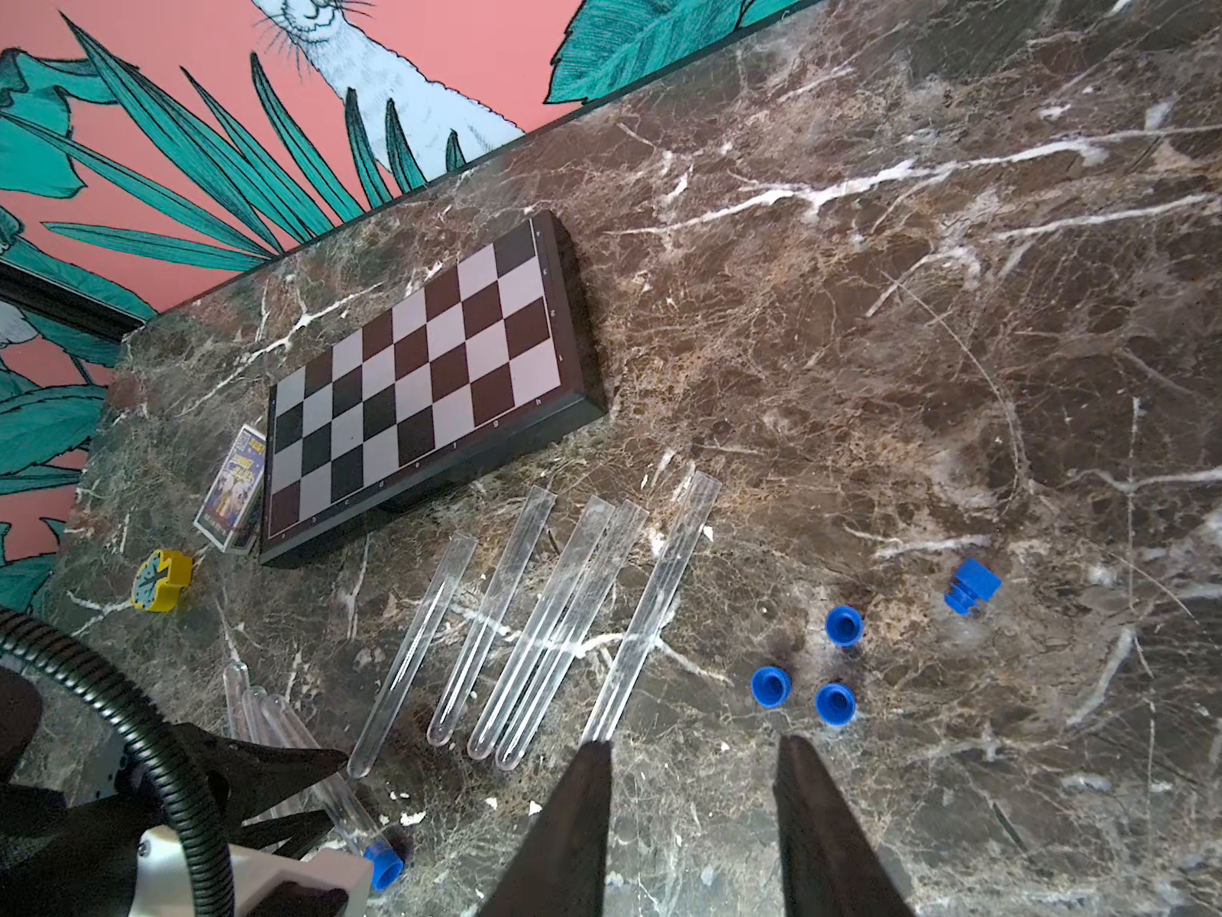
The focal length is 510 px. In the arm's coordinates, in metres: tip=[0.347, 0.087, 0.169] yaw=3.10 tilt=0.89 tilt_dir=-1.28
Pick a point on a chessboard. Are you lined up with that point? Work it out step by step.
Chessboard: pixel (420, 372)
Spot straight below the gripper: (814, 717)
Error right in the image ≈ -0.249 m
Error up in the image ≈ 0.196 m
Image right, in the arm's axes = (cos(yaw), sin(yaw)) = (cos(3.10), sin(3.10)) = (-0.999, 0.042)
Image up, in the arm's axes = (-sin(yaw), cos(yaw)) = (-0.042, -0.999)
Move = error right × image right + error up × image up = -0.249 × (-0.999, 0.042) + 0.196 × (-0.042, -0.999) = (0.241, -0.206) m
New position = tip + move = (0.347, 0.087) + (0.241, -0.206) = (0.588, -0.119) m
Length of the move = √(0.241² + (-0.206)²) = 0.317 m
Lined up (within 0.02 m)? 0.317 ≥ 0.02, so no
